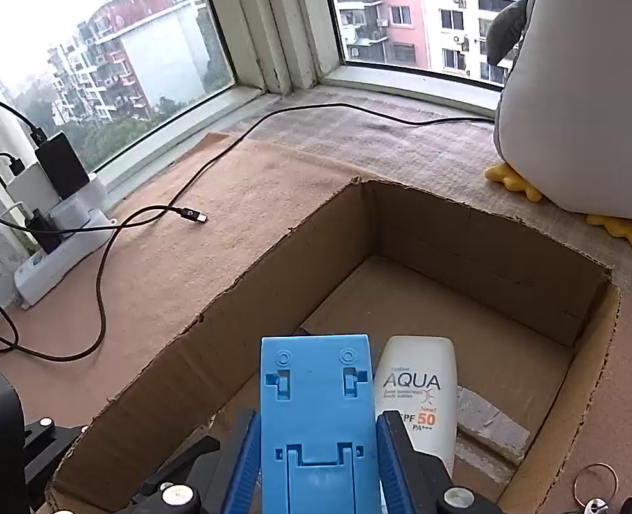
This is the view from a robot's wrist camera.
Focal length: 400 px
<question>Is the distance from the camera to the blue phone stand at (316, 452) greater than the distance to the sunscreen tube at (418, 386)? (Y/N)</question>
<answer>N</answer>
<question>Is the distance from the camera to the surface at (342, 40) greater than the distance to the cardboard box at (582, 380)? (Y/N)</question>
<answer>Y</answer>
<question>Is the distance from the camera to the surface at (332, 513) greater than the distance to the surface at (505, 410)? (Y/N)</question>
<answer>N</answer>
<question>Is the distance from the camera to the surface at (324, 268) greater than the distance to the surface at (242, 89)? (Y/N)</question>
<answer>N</answer>
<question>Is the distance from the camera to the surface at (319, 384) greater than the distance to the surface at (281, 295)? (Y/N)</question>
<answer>N</answer>
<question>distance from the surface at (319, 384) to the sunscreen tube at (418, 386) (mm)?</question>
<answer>72 mm</answer>
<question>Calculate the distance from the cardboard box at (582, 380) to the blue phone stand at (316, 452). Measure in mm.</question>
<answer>123 mm</answer>
